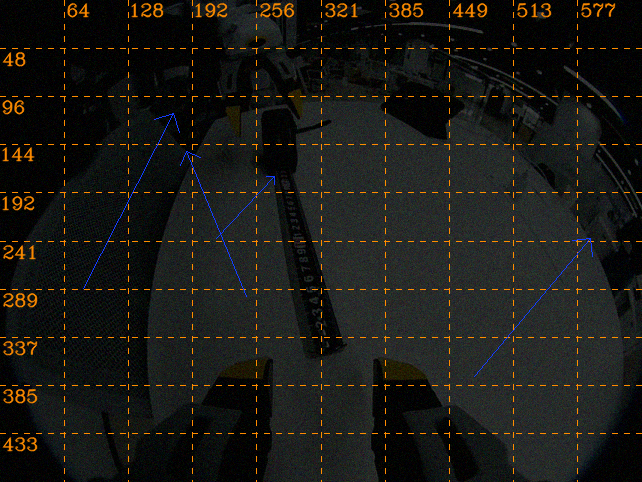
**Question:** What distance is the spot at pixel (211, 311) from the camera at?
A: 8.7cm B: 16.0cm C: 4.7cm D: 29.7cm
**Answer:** B

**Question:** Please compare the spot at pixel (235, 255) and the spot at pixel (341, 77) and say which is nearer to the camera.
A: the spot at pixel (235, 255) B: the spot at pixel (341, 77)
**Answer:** A

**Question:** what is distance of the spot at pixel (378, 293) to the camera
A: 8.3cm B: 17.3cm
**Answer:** B

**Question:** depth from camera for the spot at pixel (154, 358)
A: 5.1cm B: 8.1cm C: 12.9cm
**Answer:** C

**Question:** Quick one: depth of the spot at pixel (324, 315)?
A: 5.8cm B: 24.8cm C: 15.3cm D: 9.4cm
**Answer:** C

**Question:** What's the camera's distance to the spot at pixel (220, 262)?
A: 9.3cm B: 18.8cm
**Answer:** B

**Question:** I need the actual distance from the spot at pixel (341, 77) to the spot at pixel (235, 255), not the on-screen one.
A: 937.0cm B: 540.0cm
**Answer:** B

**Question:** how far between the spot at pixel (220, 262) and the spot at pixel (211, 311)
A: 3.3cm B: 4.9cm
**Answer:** B

